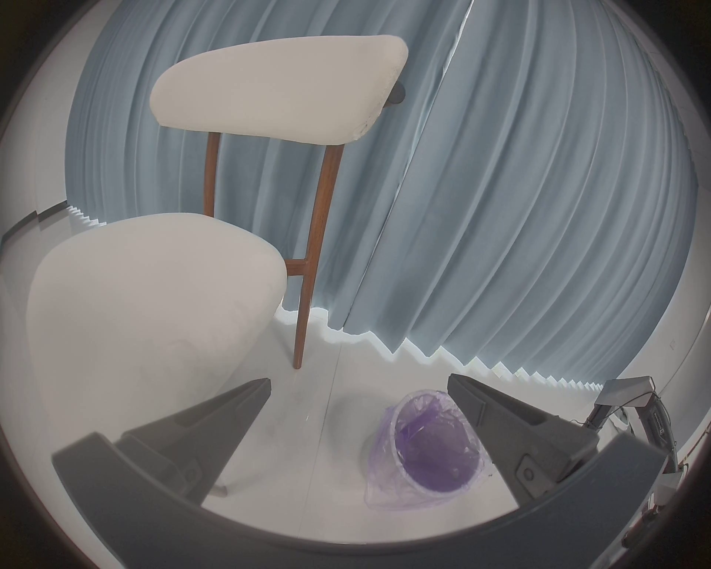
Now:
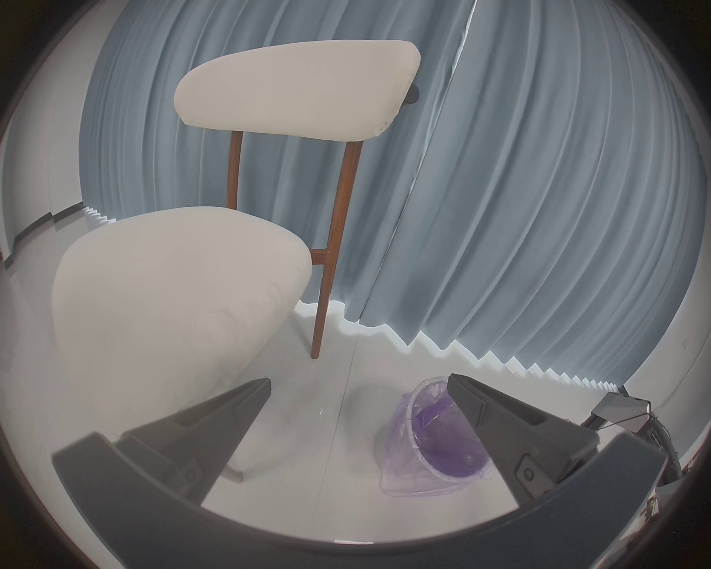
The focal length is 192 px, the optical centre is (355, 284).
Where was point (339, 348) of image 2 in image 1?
[323, 357]
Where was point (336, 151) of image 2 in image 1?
[317, 155]
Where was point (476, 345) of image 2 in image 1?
[462, 351]
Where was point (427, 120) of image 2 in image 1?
[414, 124]
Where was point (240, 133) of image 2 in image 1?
[218, 135]
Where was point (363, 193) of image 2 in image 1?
[347, 198]
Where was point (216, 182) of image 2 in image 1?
[194, 185]
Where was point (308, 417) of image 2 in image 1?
[291, 430]
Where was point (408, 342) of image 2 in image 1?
[393, 350]
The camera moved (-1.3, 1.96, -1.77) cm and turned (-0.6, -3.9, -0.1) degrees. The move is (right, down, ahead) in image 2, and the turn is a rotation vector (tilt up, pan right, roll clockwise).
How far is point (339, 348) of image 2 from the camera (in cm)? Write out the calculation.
In image 1: (323, 357)
Lens distortion: small
Corrected for the turn = (323, 357) rotated by (0.6, 3.9, 0.1) degrees = (336, 354)
Parallax in y = 354 - 348 = 6 px, too small to triangulate
Depth ≈ 69.0 cm
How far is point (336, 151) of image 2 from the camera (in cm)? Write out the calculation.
In image 1: (317, 155)
Lens distortion: too large to triangulate
Depth ≈ 49.6 cm
